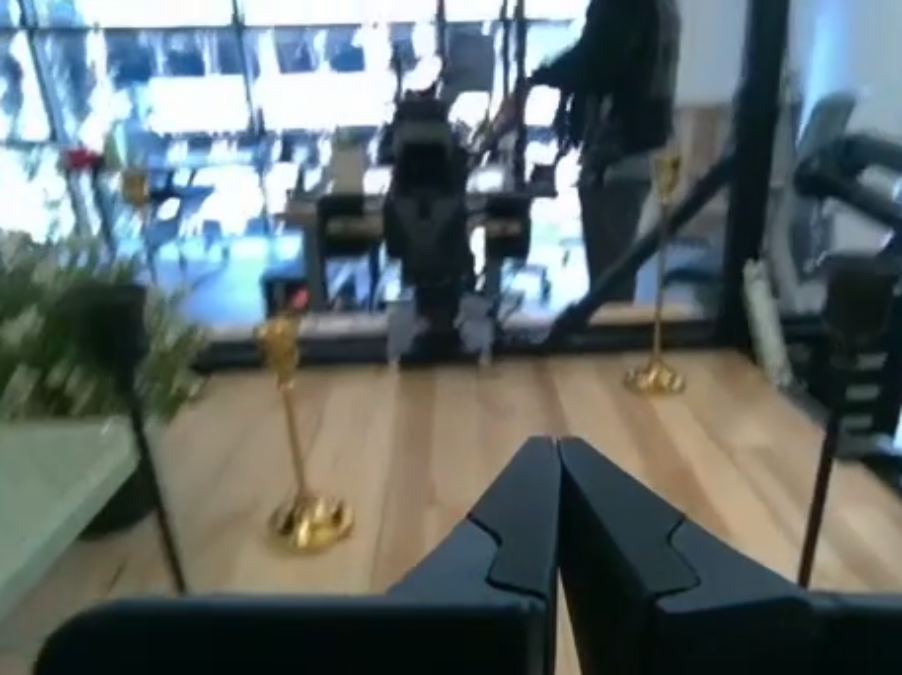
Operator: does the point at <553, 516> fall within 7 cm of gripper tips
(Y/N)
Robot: Y.
